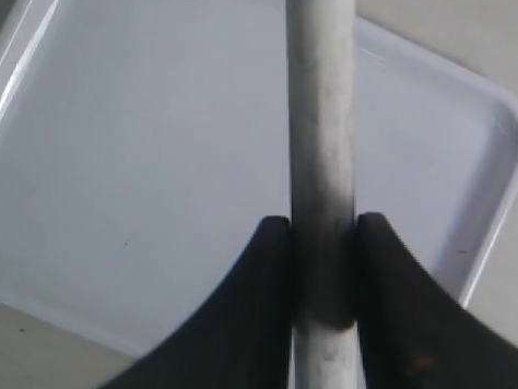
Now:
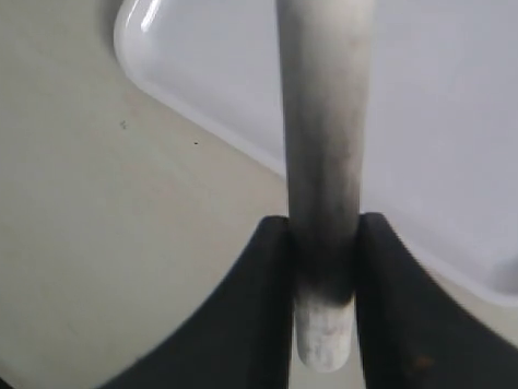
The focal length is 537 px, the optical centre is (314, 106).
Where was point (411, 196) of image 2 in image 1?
hidden
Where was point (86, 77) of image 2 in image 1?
out of view
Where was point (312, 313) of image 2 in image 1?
moved
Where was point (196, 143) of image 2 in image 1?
[22, 329]
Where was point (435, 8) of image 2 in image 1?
[267, 156]
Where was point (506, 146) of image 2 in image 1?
hidden
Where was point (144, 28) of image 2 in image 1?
out of view
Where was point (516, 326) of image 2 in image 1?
out of view
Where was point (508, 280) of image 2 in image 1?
out of view
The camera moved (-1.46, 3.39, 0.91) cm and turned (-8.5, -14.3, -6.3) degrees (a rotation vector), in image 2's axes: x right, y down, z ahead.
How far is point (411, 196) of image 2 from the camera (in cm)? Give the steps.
In image 1: hidden, so can't triangulate
Depth ≈ 27.8 cm
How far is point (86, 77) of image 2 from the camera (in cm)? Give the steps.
In image 1: out of view, so can't triangulate
Depth ≈ 30.1 cm
